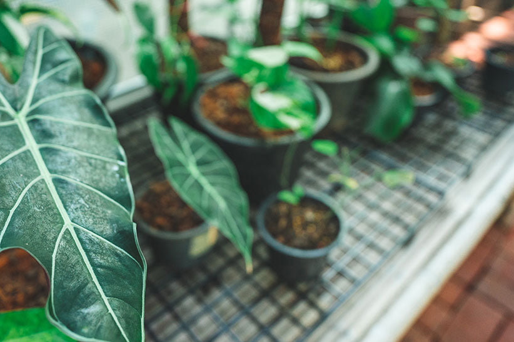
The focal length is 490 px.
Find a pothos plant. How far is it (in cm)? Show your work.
Location: (399, 68)
Edge pixels: (370, 0), (412, 118)
Apparent size = √((412 - 370)² + (118 - 0)²) = 125 px
Physical size ≈ 24.3 cm
Depth = focal length × physical size / apparent size = 490 × 24.3 / 125 = 95.3 cm
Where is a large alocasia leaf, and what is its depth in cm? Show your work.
Location: (204, 180)
Edge pixels: (154, 118), (250, 270)
Apparent size = √((250 - 154)² + (270 - 118)²) = 180 px
Physical size ≈ 22.2 cm
Depth = focal length × physical size / apparent size = 490 × 22.2 / 180 = 60.4 cm
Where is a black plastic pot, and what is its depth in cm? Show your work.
Location: (257, 151)
Edge pixels: (199, 128), (302, 158)
Apparent size = √((302 - 199)² + (158 - 128)²) = 107 px
Physical size ≈ 16.0 cm
Depth = focal length × physical size / apparent size = 490 × 16.0 / 107 = 73.3 cm
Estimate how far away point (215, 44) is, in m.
0.995
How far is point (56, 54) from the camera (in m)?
0.472
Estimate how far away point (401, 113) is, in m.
0.878
